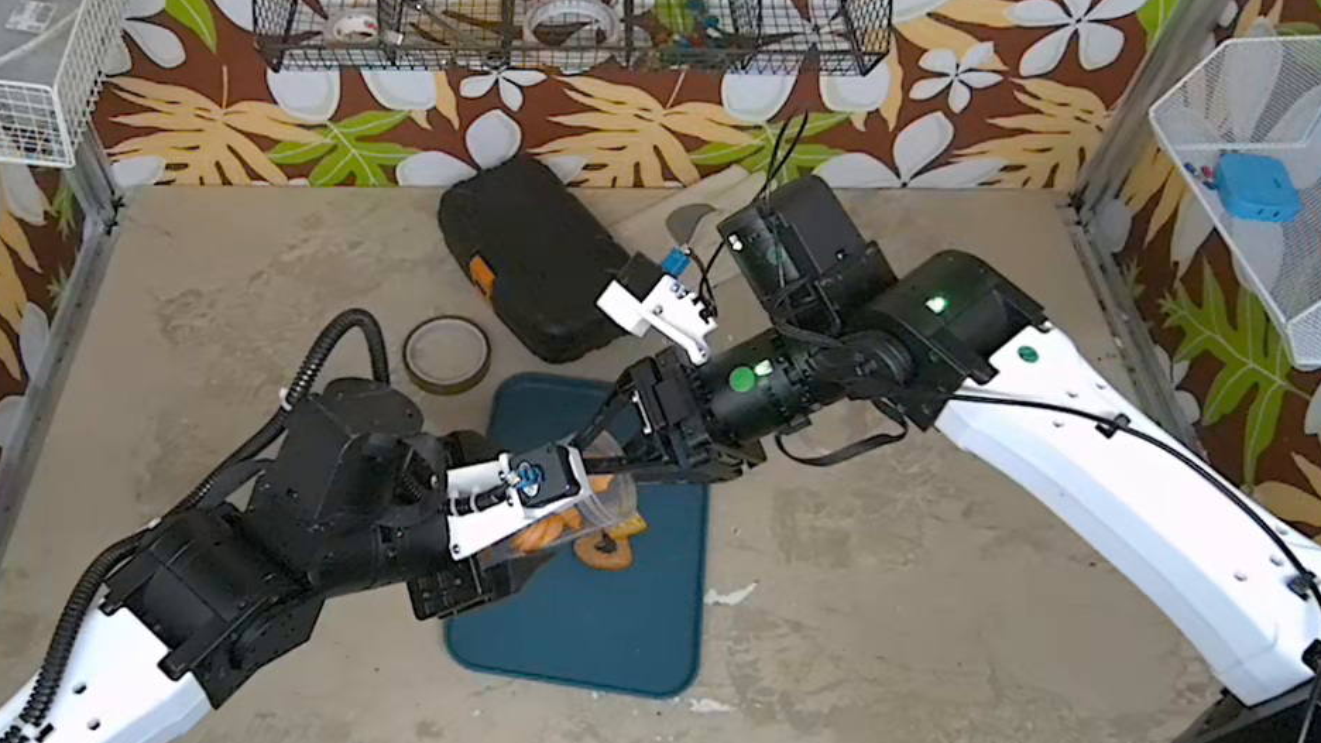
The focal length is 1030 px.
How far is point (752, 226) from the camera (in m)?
0.582
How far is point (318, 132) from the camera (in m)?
1.206
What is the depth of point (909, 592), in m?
0.938
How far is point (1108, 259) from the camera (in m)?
1.243
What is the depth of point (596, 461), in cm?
62.8
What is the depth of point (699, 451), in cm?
61.4
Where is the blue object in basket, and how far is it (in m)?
(1248, 185), 0.877 m
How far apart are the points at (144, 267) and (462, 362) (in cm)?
40.3
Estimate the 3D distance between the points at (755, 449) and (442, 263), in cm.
59.0
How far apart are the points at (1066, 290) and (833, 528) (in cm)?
43.8
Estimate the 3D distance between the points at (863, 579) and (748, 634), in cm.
12.3
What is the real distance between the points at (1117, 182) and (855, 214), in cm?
30.9
